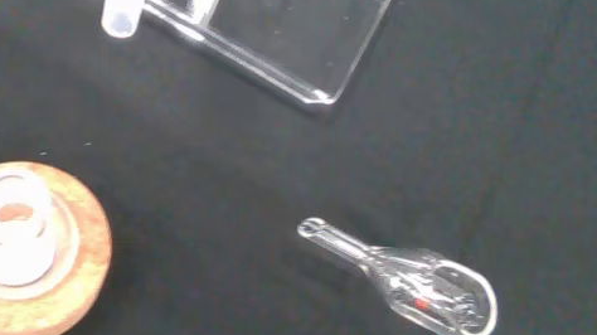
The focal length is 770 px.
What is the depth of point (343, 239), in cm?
40.6
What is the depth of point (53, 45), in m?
0.411
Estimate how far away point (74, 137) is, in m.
0.394
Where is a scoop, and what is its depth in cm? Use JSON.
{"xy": [415, 286], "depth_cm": 39.6}
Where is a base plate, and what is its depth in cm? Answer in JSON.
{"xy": [301, 13], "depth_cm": 45.6}
